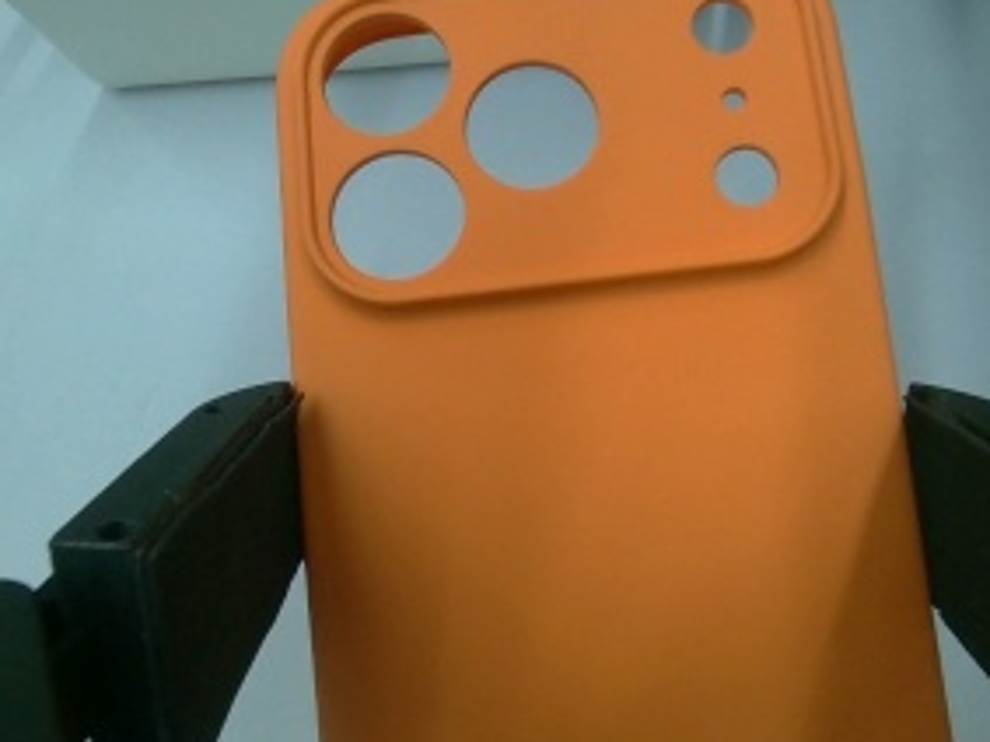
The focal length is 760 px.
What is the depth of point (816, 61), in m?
0.085
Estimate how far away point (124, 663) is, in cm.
6.1
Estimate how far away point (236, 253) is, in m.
0.285
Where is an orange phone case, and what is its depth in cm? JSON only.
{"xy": [620, 607], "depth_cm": 8.2}
